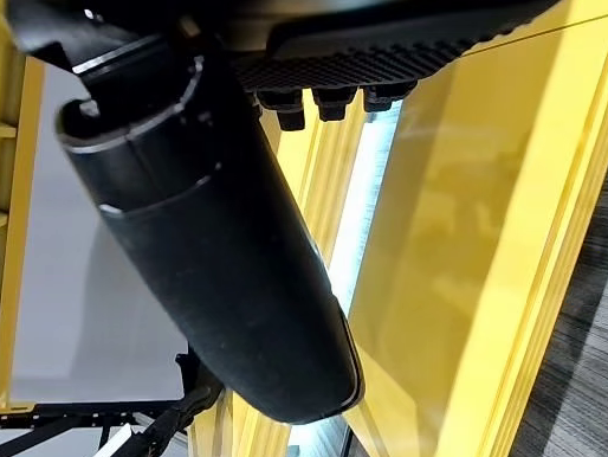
Work out how far the spot at 297,251 is from the camera's viewpoint.
=> 7.7 cm
What depth does the camera see the spot at 405,229 at?
=> 77.2 cm
How far would I have to move to get from the spot at 439,165 to the spot at 18,204 in a straight line?
=> 80.7 cm
Depth reading at the spot at 595,398?
=> 57.4 cm
